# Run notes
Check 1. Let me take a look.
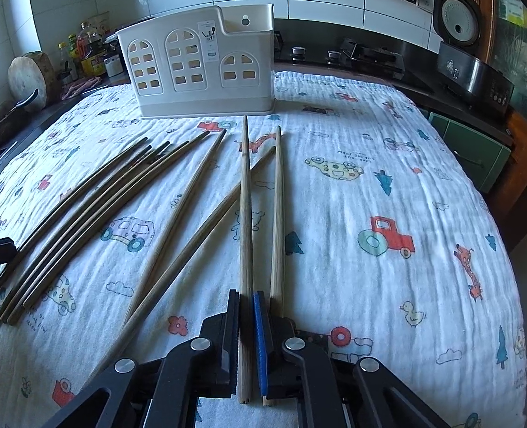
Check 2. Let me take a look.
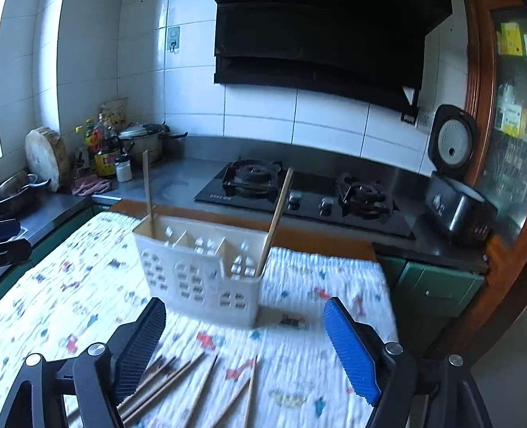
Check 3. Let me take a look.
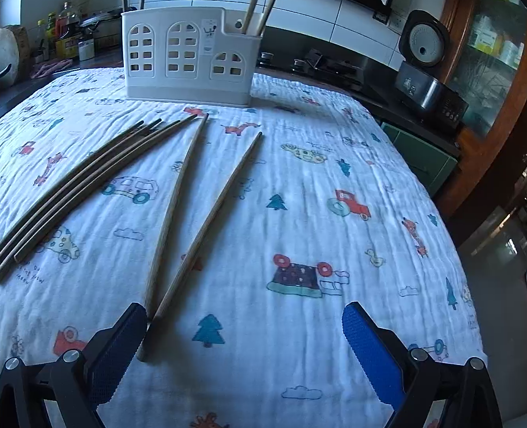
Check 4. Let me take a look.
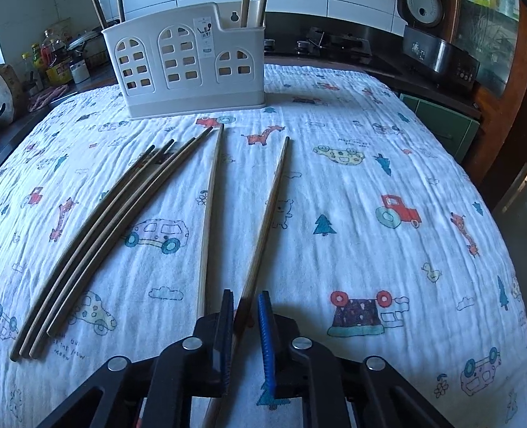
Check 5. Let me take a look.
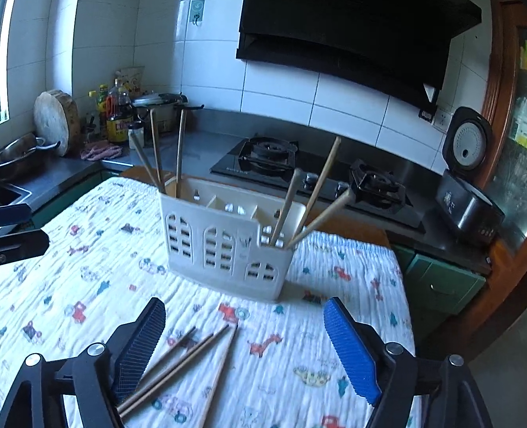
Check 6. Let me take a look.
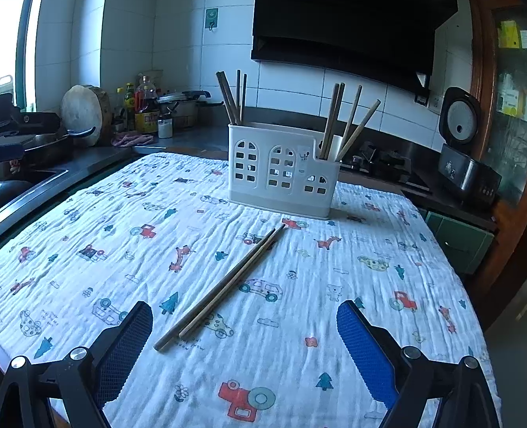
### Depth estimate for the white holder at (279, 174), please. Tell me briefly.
Somewhere near 407mm.

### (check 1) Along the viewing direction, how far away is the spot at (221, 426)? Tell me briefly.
It's about 80mm away.

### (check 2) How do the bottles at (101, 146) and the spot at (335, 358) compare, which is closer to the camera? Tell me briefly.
The spot at (335, 358) is closest.

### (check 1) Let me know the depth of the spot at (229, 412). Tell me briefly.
Around 85mm.

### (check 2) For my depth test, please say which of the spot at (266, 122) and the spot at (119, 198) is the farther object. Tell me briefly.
The spot at (266, 122) is further.

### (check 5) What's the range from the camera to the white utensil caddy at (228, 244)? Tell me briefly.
Maybe 309mm.

